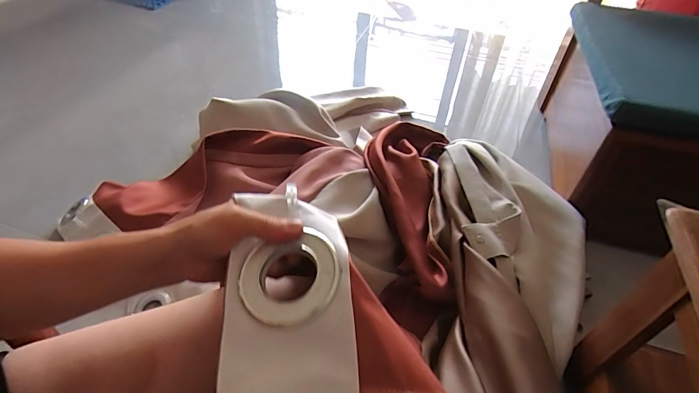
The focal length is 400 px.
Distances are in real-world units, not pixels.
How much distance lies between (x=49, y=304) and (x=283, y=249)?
18.7cm

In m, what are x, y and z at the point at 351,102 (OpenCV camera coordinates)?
(0.006, -0.332, 1.404)

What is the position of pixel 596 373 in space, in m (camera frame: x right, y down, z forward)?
(0.430, 0.308, 0.694)

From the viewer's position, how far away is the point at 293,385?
0.911 feet

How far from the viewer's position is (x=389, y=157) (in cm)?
104.8

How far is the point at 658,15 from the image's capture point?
1225mm

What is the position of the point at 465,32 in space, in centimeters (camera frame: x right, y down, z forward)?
(63.9, -90.0, 219.4)

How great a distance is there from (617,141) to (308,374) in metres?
0.892

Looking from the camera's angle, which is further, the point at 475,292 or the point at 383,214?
the point at 383,214

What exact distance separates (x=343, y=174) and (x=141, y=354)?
2.197 feet

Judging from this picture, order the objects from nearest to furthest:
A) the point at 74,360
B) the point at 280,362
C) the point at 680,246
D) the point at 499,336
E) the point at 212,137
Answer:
the point at 280,362, the point at 74,360, the point at 680,246, the point at 499,336, the point at 212,137

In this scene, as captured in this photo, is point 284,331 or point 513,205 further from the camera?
point 513,205

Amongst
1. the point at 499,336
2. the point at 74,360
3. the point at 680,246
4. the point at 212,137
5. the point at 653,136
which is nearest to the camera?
the point at 74,360

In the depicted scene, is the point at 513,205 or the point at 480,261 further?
the point at 513,205

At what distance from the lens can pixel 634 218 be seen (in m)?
0.961

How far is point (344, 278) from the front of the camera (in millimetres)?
311

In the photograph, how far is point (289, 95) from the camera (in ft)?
4.107

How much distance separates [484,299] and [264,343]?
515mm

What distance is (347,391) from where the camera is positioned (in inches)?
10.95

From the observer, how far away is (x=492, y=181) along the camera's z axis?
922 mm

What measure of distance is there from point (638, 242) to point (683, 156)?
24.8 cm

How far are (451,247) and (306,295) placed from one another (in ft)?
1.879

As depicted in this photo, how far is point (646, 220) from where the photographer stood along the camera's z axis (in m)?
0.951
